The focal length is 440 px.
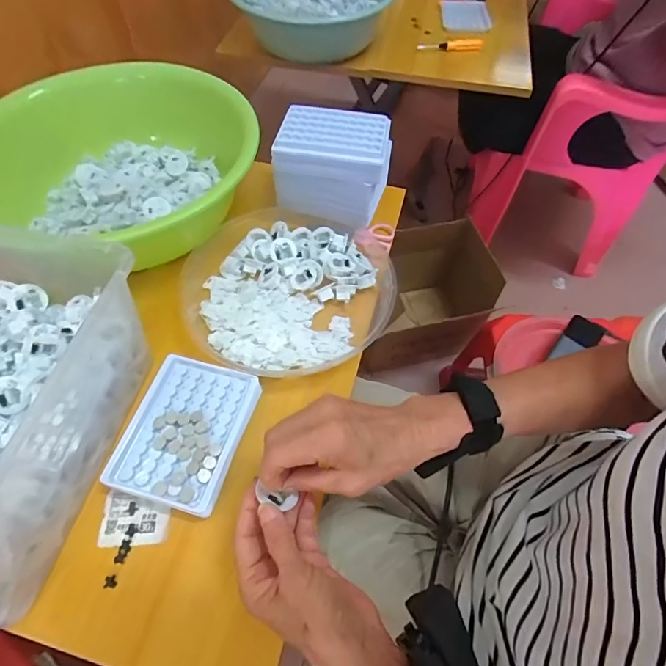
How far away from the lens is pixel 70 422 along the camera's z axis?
36.7 cm

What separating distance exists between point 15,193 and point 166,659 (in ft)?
1.895

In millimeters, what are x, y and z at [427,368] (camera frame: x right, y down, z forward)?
(226, 85, 1043)

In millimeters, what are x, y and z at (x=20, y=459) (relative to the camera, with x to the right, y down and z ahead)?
(-235, 95, 331)

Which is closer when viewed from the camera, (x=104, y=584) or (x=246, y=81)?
(x=104, y=584)

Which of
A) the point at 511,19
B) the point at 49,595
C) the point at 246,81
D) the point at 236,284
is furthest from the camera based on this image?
the point at 246,81

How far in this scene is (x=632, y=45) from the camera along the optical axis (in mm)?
824

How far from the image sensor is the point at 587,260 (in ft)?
3.938

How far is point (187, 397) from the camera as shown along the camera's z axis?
421 millimetres

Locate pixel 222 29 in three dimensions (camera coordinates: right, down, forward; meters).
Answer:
(-0.337, -0.926, 1.331)

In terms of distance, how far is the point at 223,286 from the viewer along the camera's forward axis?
1.688ft

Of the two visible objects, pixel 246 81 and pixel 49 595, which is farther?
pixel 246 81

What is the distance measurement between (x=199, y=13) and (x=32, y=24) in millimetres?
643

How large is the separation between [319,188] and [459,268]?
0.564 metres

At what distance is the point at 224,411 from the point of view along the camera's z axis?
414 mm

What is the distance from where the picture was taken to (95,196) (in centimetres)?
55.7

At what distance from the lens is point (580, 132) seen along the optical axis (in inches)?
34.08

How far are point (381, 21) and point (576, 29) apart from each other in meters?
0.507

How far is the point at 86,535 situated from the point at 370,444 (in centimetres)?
26.8

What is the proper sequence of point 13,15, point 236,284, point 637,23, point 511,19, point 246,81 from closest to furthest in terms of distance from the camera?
1. point 236,284
2. point 13,15
3. point 637,23
4. point 511,19
5. point 246,81

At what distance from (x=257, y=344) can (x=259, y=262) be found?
0.367 feet

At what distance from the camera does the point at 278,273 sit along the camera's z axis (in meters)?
0.515

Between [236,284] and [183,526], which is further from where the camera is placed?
[236,284]
